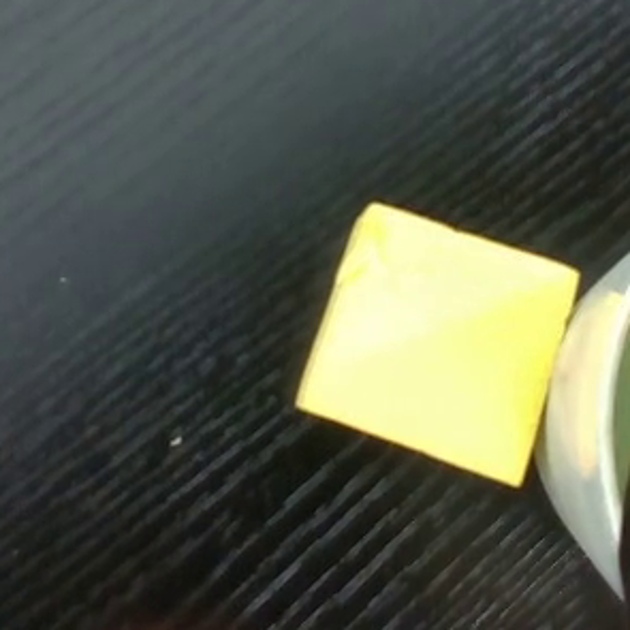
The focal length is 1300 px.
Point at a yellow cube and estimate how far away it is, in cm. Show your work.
Pixel: (443, 327)
Endpoints: (407, 446), (477, 237)
Size in the image = sqrt((477 - 407)**2 + (446 - 237)**2) = 220 px
Real size ~ 3.6 cm
Depth = focal length * real size / size in the image = 1300 * 3.6 / 220 = 21.3 cm
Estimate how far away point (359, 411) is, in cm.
20.9
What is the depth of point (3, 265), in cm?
26.2
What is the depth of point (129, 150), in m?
0.268
